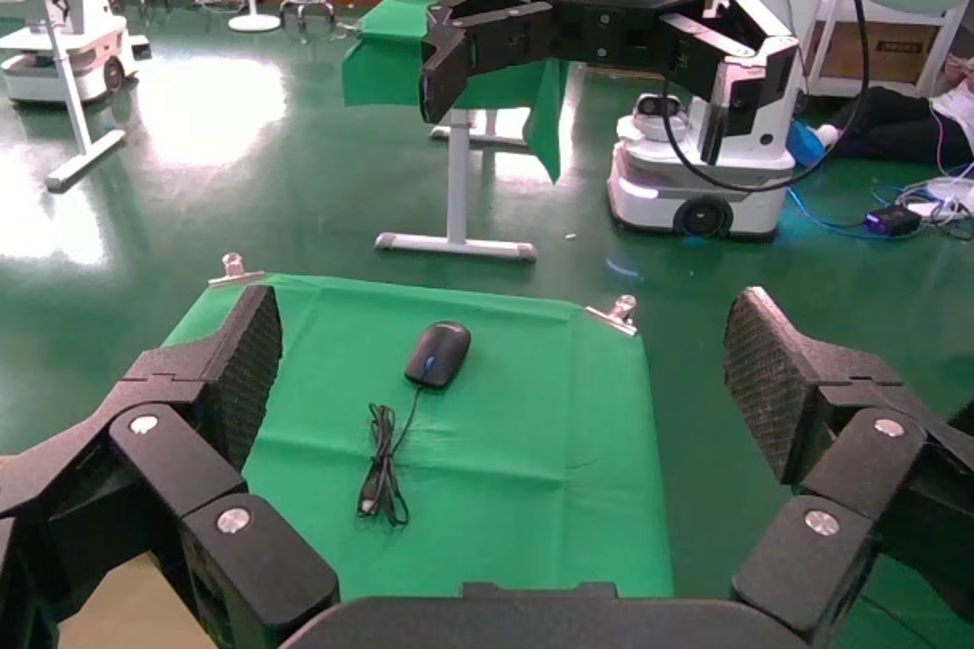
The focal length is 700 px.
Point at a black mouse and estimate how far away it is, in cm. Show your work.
Pixel: (438, 351)
Edge pixels: (415, 343), (461, 366)
Apparent span = √((461 − 415)² + (366 − 343)²) = 51 px
Real span ≈ 6.0 cm
Distance from the camera = focal length × real span / apparent span = 700 × 6.0 / 51 = 82.4 cm
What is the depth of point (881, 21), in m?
3.13
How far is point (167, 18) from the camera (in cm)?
448.5
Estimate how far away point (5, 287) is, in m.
2.05
